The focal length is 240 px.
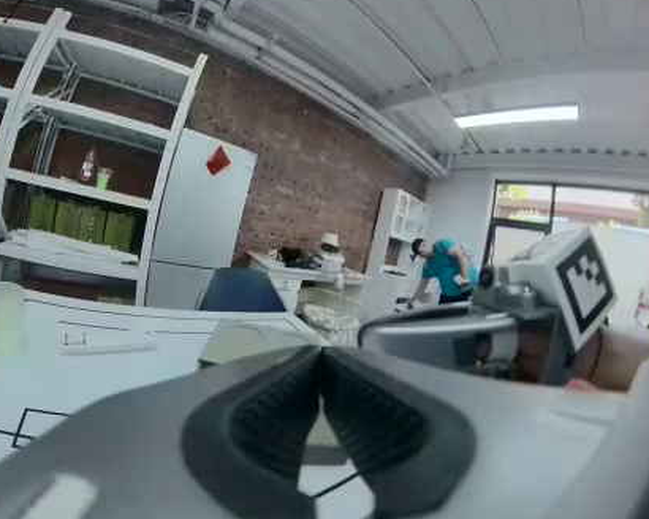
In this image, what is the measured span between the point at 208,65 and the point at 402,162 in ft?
10.141

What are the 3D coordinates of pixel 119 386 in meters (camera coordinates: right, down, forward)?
(-0.302, 0.202, 0.273)

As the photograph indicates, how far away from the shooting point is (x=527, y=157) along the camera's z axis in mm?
2762

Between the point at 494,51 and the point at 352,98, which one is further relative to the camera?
the point at 352,98

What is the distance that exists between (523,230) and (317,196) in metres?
3.203

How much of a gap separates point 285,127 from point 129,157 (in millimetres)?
1551

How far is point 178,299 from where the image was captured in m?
1.474

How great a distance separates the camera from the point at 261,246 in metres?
2.451

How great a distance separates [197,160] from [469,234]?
12.672ft

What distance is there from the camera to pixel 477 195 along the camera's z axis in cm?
344.4

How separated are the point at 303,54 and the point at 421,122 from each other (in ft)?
6.228

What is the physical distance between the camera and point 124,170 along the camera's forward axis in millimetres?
1480

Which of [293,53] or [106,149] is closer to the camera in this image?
[106,149]

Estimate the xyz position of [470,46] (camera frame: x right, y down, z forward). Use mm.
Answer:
(1331, -1828, 1421)

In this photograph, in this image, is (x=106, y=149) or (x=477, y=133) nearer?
(x=106, y=149)

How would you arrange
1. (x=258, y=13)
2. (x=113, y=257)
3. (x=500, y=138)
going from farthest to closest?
1. (x=500, y=138)
2. (x=258, y=13)
3. (x=113, y=257)

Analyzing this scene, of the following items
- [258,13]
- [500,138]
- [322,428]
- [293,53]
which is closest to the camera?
[322,428]

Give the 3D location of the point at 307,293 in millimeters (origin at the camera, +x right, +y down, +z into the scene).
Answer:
(-169, 353, 2448)

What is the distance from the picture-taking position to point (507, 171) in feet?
10.226

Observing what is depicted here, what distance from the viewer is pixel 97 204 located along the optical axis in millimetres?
1198

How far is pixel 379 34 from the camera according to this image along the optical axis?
5.216ft

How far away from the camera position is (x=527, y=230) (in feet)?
9.942

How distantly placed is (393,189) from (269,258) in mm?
2053
